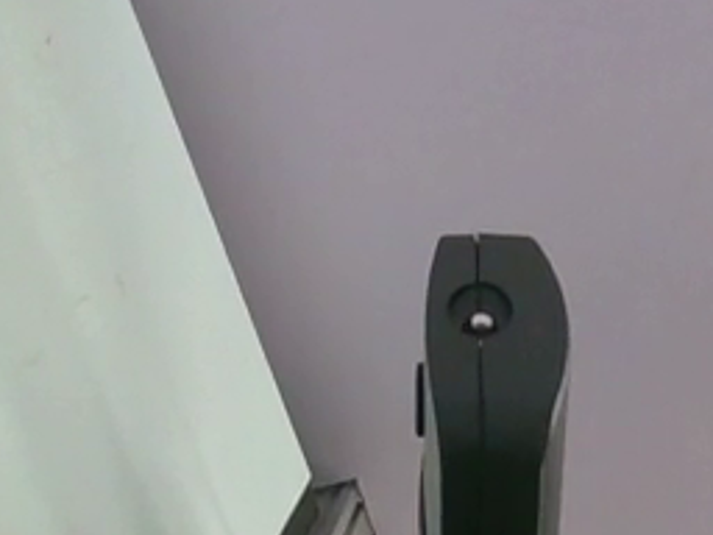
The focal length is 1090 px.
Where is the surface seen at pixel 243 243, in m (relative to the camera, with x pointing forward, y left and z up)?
(0.776, 0.075, 0.014)

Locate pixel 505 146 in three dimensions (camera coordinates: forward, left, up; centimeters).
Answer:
(73.3, -10.0, 7.9)

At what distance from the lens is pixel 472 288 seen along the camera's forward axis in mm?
98

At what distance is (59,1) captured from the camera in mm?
585

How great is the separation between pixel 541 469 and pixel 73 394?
406mm

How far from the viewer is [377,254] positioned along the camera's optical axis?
2.509 feet

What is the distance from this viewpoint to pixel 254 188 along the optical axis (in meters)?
0.77

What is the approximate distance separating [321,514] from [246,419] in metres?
0.14

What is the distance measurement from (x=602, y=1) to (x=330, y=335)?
0.949ft

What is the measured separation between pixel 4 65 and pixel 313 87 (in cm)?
27.0

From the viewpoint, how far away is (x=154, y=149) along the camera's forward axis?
2.121 ft

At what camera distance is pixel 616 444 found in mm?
769

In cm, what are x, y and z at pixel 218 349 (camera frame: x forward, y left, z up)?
(64.3, 7.8, -4.9)

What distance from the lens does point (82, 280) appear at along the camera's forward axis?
0.51 metres

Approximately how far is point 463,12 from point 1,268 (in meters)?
0.38

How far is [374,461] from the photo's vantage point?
802 millimetres

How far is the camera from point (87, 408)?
0.48 meters

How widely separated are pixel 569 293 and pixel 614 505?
167 mm
